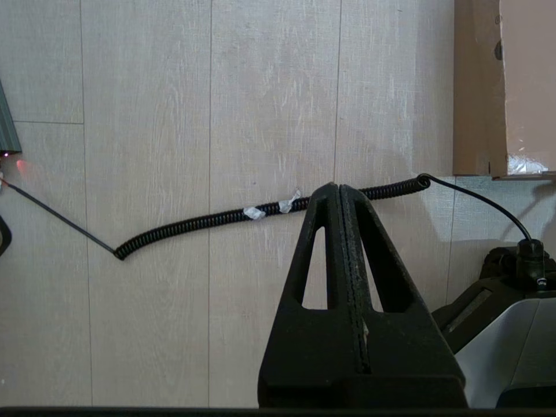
Prompt: Estimate how far from the lens the pale plank floor at (166,87) is. [m] Tell me briefly.
Response: The z-distance from the camera to the pale plank floor at (166,87) is 0.631 m.

Prompt: Estimate how far from the lens the point at (384,163) is. [m] Tell me briefly.
Response: The z-distance from the camera to the point at (384,163) is 0.629 m.

Prompt: Estimate how far from the lens the point at (519,100) is. [m] Tell me briefly.
Response: The z-distance from the camera to the point at (519,100) is 0.458 m.

Prompt: Estimate how far from the lens the point at (264,93) is. [m] Tell me briefly.
Response: The z-distance from the camera to the point at (264,93) is 0.627 m.

Prompt: Estimate how far from the lens the point at (1,28) is. [m] Tell me briefly.
Response: The z-distance from the camera to the point at (1,28) is 0.628 m.

